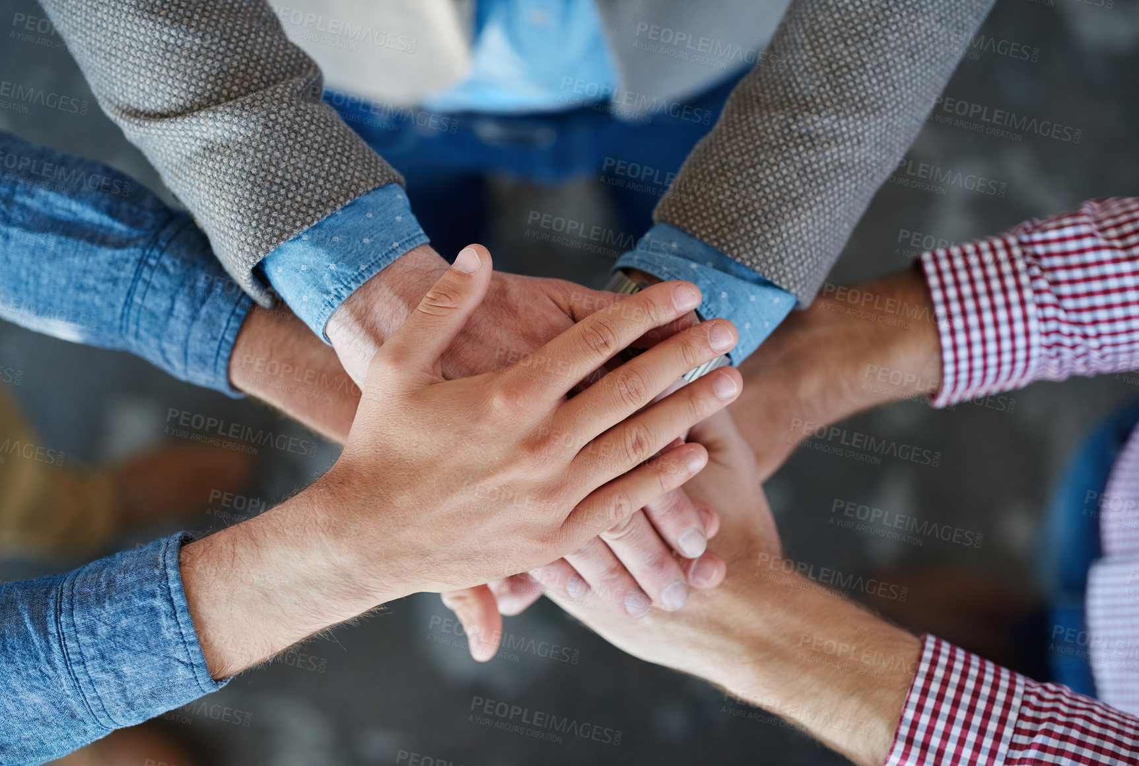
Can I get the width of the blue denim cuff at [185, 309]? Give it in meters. 0.094
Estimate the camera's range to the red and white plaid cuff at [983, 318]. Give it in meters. 0.560
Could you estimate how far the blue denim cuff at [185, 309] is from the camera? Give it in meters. 0.548
